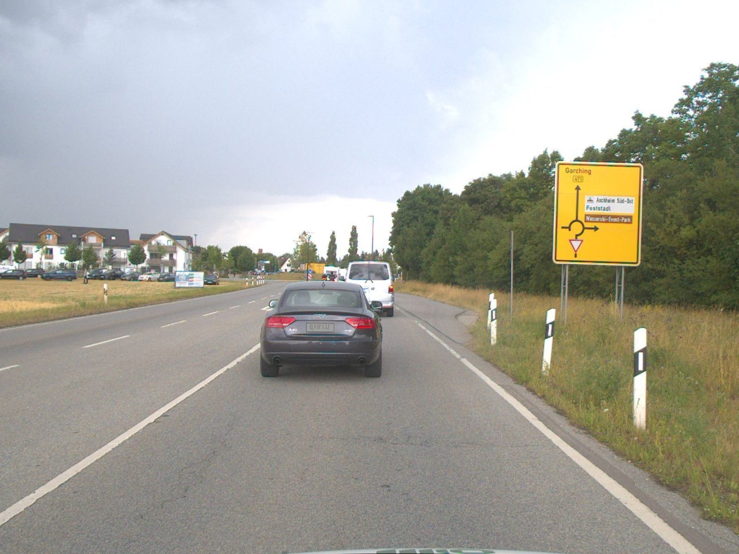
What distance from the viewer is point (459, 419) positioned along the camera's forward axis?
800cm

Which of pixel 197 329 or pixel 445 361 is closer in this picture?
pixel 445 361

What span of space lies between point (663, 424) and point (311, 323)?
478 cm

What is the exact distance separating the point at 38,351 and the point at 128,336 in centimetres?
343

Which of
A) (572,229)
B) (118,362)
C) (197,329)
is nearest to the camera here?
(118,362)

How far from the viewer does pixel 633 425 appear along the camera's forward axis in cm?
763

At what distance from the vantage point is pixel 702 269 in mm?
25778

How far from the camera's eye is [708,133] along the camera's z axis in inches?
1223

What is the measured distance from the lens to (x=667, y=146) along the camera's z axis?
5021 centimetres

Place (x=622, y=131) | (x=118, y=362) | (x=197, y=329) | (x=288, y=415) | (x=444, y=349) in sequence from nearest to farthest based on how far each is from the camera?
(x=288, y=415), (x=118, y=362), (x=444, y=349), (x=197, y=329), (x=622, y=131)

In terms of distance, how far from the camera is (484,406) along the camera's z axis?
8.93m

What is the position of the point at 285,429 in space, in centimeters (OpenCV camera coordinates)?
(-83, 144, 741)

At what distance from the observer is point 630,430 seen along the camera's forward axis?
752cm

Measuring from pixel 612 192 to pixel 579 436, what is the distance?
52.6 ft

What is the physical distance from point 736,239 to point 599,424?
20.1 m

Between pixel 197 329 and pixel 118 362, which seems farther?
pixel 197 329

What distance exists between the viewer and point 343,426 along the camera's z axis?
763 cm

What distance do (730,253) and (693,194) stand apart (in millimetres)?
5255

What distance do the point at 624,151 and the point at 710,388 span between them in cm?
5165

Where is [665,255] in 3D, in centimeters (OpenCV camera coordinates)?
(1260, -89, 3132)

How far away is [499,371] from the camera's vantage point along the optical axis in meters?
12.1

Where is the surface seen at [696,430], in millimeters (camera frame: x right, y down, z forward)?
(3006, 1352, 6770)

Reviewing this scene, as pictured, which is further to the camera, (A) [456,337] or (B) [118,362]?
(A) [456,337]
